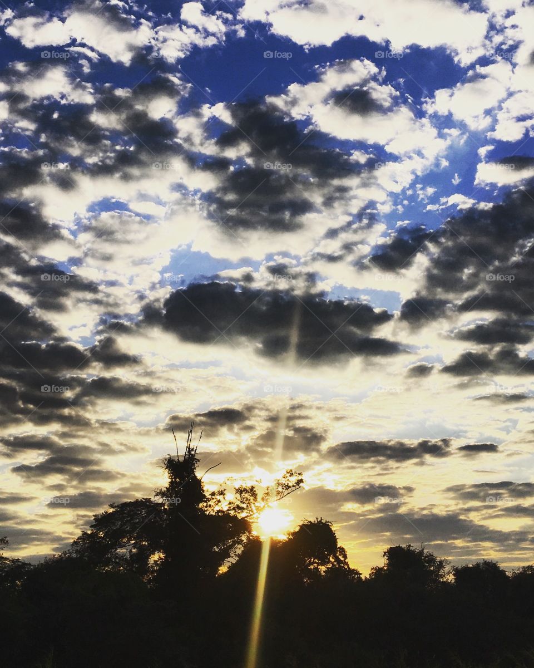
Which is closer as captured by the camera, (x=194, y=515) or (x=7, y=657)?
(x=7, y=657)

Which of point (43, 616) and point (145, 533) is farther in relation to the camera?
point (145, 533)

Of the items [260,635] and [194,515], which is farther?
[194,515]

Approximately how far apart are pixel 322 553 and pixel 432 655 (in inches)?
1079

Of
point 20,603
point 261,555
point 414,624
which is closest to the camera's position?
point 20,603

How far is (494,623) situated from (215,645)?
1924 centimetres

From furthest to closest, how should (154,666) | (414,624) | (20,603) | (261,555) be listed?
(261,555), (414,624), (20,603), (154,666)

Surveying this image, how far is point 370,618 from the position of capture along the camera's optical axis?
135ft

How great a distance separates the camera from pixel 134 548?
5284cm

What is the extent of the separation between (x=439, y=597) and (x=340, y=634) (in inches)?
324

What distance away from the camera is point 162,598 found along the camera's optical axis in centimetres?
4606

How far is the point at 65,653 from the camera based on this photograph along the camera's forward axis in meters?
27.6

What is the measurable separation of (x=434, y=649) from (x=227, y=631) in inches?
535

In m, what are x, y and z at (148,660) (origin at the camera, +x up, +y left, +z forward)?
(-15.37, 5.60, 27.75)

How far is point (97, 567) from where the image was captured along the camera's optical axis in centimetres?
5022

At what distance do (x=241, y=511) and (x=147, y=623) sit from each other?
2687 centimetres

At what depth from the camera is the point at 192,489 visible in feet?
176

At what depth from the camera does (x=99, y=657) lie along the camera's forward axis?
89.6 feet

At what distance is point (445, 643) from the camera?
3834 cm

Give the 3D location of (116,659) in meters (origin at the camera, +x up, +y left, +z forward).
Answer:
(-15.14, 7.01, 27.42)

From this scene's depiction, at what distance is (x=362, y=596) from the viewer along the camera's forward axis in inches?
1681

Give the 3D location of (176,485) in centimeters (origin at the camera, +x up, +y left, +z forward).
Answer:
(-1386, 832, 5384)

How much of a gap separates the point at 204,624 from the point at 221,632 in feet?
4.33
